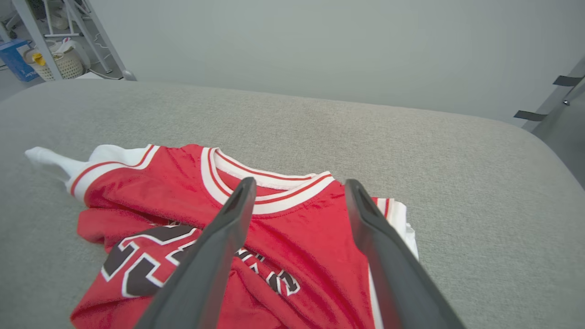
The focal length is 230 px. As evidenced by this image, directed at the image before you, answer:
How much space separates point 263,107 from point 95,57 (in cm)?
146.6

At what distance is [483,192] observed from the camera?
0.844ft

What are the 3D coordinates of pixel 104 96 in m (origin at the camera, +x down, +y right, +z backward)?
(-0.119, -0.334, -0.393)

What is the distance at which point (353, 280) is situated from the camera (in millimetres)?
179

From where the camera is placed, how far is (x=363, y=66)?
0.496 metres

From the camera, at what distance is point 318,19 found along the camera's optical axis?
1.487 feet

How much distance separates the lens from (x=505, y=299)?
18.5cm

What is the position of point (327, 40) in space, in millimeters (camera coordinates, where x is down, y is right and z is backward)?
(-261, 78, -478)

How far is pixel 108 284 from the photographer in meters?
0.146

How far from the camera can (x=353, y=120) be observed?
34.0 cm

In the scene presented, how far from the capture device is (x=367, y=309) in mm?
165

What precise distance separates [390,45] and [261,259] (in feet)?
1.549

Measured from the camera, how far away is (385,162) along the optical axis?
282 mm

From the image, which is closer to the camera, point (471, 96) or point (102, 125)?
point (102, 125)

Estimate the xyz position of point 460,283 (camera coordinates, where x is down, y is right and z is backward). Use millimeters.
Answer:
(106, 149, -193)

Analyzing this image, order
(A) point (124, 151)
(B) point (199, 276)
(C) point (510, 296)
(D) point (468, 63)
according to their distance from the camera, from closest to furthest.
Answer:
(B) point (199, 276)
(C) point (510, 296)
(A) point (124, 151)
(D) point (468, 63)

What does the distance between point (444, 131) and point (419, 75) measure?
20.9 centimetres

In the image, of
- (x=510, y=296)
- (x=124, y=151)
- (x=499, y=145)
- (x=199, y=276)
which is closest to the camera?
(x=199, y=276)

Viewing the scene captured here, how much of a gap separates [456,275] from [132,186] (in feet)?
1.005

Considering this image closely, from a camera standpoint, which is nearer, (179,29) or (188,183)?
(188,183)

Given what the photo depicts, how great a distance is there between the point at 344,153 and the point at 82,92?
0.487m

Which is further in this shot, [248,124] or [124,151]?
[248,124]

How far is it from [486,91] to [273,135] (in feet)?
1.588
